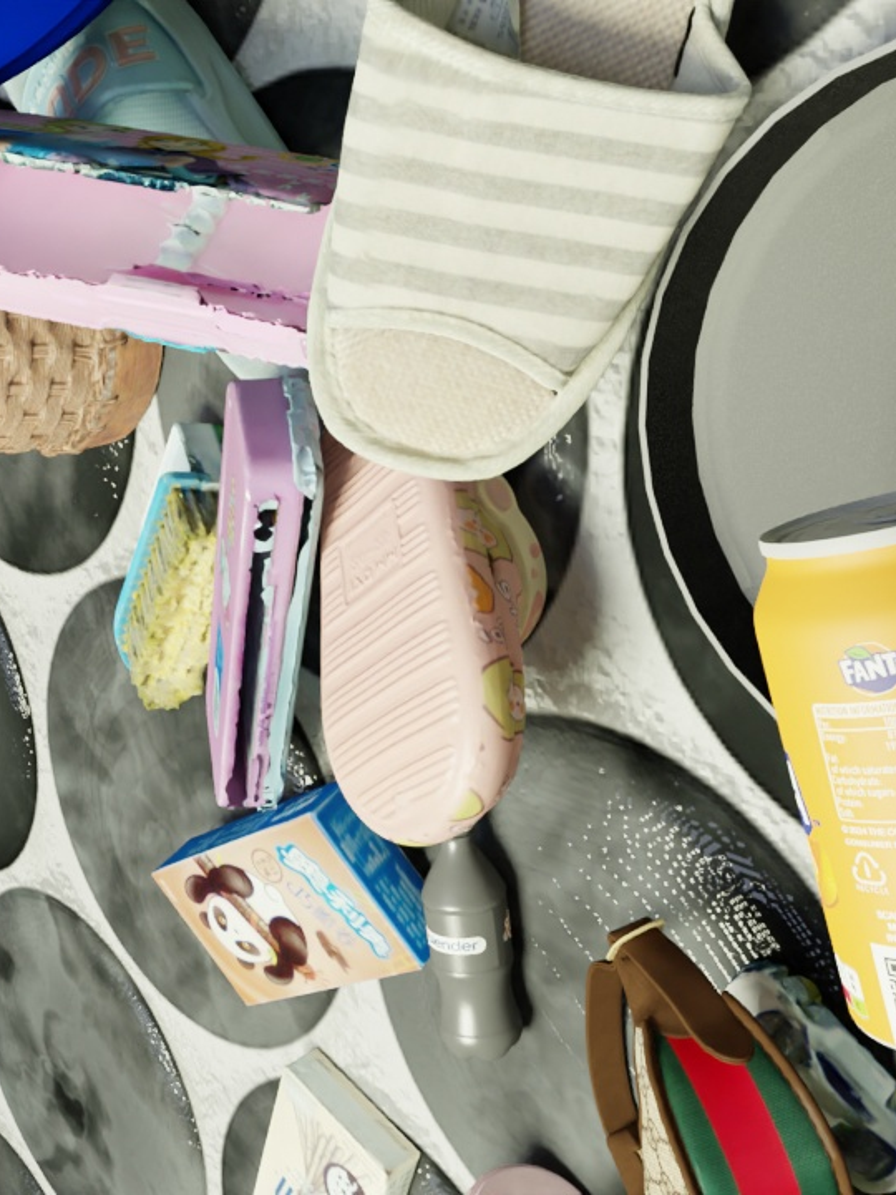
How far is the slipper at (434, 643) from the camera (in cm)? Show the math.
Edge pixels: (421, 476), (421, 846)
Physical size across the view ~ 14.3 cm
Size in the image = 846 - 476 = 370 px
Focal length ~ 1520 px
Distance = focal length * physical size / size in the image = 1520 * 14.3 / 370 = 58.7 cm
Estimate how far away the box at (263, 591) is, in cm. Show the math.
Edge pixels: (277, 377), (250, 808)
Physical size across the view ~ 18.7 cm
Size in the image = sqrt((277 - 250)**2 + (808 - 377)**2) = 432 px
Distance = focal length * physical size / size in the image = 1520 * 18.7 / 432 = 65.8 cm
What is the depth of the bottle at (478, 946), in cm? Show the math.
Edge pixels: (458, 836), (484, 1058)
Physical size across the view ~ 9.6 cm
Size in the image = sqrt((484 - 458)**2 + (1058 - 836)**2) = 224 px
Distance = focal length * physical size / size in the image = 1520 * 9.6 / 224 = 65.1 cm
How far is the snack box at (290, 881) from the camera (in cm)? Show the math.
Edge pixels: (201, 944), (410, 862)
Physical size across the view ~ 10.8 cm
Size in the image = sqrt((410 - 201)**2 + (944 - 862)**2) = 225 px
Distance = focal length * physical size / size in the image = 1520 * 10.8 / 225 = 73.0 cm
